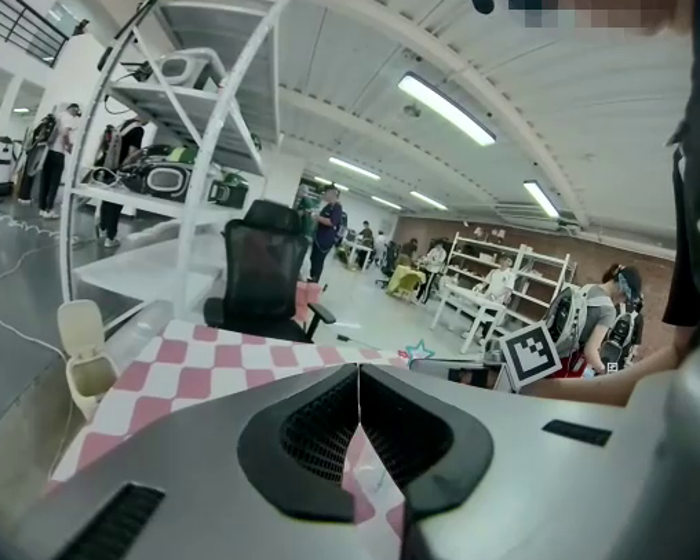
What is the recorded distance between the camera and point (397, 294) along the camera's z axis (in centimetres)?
446.9

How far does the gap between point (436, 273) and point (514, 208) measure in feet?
7.432

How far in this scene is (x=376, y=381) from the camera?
0.303ft

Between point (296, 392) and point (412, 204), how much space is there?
5506 mm

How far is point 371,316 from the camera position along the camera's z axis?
10.019 feet

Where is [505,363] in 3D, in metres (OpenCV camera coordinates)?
(0.188, 0.106, 0.212)

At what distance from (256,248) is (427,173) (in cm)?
422.7

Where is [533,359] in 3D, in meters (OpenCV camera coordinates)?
(0.218, 0.100, 0.193)

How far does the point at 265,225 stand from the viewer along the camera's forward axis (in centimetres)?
118.0

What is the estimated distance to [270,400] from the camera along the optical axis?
0.074m

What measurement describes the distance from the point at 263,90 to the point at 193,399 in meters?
1.626

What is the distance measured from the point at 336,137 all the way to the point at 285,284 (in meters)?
3.881

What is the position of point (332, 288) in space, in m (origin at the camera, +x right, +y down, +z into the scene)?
(-0.308, 0.163, 3.707)

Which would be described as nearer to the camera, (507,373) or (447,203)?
(507,373)

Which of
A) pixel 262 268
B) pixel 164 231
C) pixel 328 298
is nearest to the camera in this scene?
pixel 262 268

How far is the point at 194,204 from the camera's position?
1.914 ft

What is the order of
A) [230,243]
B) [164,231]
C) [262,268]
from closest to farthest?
[230,243], [262,268], [164,231]

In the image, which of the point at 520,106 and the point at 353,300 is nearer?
the point at 520,106

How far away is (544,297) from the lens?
10.369 ft

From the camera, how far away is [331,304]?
302.4 centimetres

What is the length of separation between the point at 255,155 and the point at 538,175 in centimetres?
377.7

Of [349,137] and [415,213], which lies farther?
[415,213]

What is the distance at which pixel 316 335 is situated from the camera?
82.72 inches
